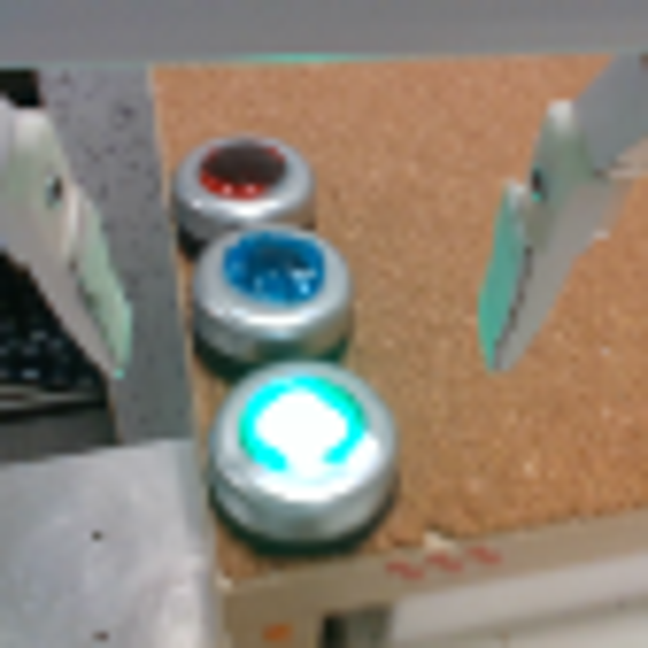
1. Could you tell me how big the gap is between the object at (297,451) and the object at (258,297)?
~0.6 in
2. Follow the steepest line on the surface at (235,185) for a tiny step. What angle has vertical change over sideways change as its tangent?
~6 deg
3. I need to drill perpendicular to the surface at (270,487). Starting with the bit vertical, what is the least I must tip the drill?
~25 deg
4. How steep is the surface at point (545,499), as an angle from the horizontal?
~0 deg
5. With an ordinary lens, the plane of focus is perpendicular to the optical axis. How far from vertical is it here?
~46 deg
